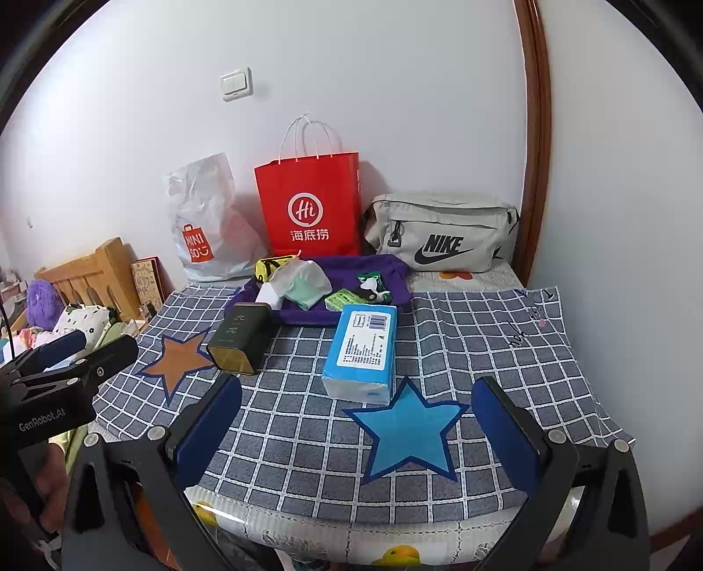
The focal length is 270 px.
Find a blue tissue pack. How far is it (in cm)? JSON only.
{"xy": [362, 351], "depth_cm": 37.1}
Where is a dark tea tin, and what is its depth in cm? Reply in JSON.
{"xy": [239, 338], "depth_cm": 39.6}
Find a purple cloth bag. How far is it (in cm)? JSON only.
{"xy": [343, 281], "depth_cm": 61.7}
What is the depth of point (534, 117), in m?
0.475
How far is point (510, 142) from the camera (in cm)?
56.1
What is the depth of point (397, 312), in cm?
47.4
